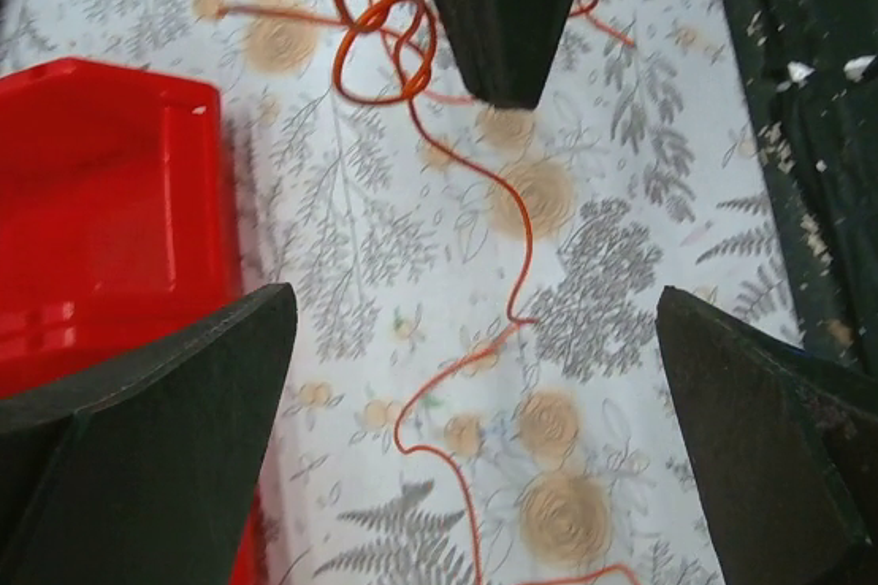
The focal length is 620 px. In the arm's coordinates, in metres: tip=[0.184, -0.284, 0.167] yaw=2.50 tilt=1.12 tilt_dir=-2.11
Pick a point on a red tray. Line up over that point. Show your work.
Red tray: at (111, 221)
Going straight down, the gripper lands at: (541, 337)
Gap right in the picture ≈ -0.239 m
Gap up in the picture ≈ 0.064 m
Picture right, in the arm's axes = (cos(yaw), sin(yaw)) = (cos(2.50), sin(2.50)) = (-0.801, 0.598)
Picture up, in the arm's axes = (-sin(yaw), cos(yaw)) = (-0.598, -0.801)
Move = gap right * picture right + gap up * picture up = -0.239 * (-0.801, 0.598) + 0.064 * (-0.598, -0.801) = (0.153, -0.194) m
Goal = tip + move = (0.184, -0.284) + (0.153, -0.194) = (0.337, -0.478) m
Length of the move = sqrt(0.153^2 + (-0.194)^2) = 0.247 m
Lined up to begin with (within 0.02 m)? 0.247 >= 0.02, so no
